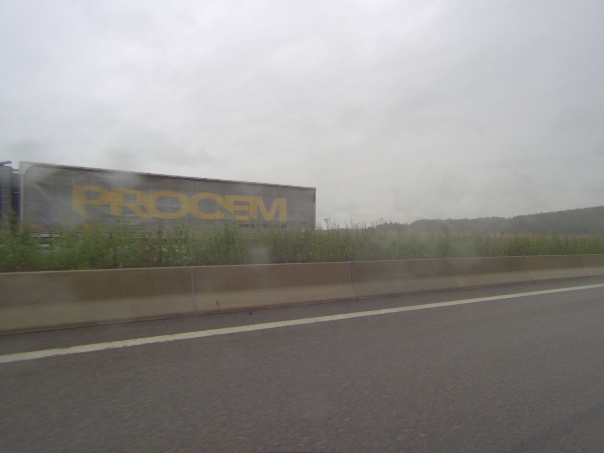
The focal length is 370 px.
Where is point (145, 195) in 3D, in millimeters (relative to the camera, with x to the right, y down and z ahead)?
(-7075, -1351, 16744)

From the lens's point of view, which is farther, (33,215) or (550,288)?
(33,215)

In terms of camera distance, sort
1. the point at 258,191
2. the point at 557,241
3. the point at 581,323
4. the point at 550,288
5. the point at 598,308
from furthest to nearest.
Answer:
1. the point at 258,191
2. the point at 557,241
3. the point at 550,288
4. the point at 598,308
5. the point at 581,323

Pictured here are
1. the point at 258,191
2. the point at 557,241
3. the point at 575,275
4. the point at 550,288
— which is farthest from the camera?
the point at 258,191

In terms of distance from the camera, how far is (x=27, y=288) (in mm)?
5368

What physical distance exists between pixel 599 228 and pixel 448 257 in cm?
1190

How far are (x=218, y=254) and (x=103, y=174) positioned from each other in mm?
10889

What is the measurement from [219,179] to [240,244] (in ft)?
36.3

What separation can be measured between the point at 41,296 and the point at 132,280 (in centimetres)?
124

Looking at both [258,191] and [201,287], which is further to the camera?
[258,191]

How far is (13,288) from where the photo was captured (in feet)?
17.5

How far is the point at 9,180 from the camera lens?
14339mm

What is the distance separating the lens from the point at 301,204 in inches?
824

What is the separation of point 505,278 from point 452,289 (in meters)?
2.64

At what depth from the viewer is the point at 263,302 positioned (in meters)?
7.08

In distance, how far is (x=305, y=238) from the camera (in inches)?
349

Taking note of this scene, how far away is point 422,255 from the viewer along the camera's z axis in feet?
35.9

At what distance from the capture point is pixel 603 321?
20.7ft

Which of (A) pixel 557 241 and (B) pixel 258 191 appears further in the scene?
(B) pixel 258 191

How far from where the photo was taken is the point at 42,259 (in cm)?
631

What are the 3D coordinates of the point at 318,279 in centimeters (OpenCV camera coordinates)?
(34, 107, 791)

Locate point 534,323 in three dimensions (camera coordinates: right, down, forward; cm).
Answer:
(394, 158, 630)

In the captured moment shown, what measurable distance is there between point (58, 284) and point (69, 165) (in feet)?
38.5
